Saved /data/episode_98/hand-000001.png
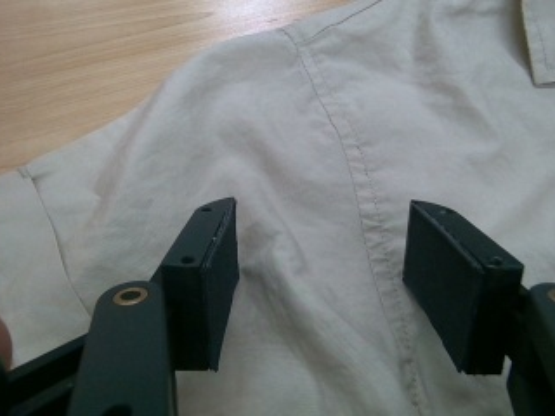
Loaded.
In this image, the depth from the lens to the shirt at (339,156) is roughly 131 mm.
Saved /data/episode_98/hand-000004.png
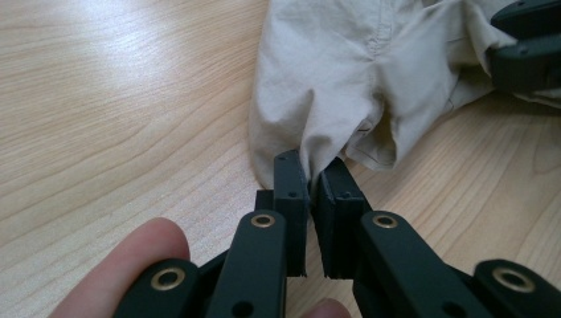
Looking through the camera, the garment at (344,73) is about 99 mm away.
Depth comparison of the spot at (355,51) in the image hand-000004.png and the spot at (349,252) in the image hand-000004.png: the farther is the spot at (355,51) in the image hand-000004.png.
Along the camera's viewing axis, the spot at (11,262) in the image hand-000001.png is 111 mm out.
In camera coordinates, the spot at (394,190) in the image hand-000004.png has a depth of 124 mm.
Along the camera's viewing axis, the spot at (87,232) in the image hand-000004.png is 98 mm out.
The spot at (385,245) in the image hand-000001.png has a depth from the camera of 113 mm.
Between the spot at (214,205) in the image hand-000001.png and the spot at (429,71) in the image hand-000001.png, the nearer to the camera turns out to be the spot at (214,205) in the image hand-000001.png.
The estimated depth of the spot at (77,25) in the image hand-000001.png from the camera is 171 mm.
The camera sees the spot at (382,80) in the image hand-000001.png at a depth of 151 mm.
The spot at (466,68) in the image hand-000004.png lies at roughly 145 mm from the camera.
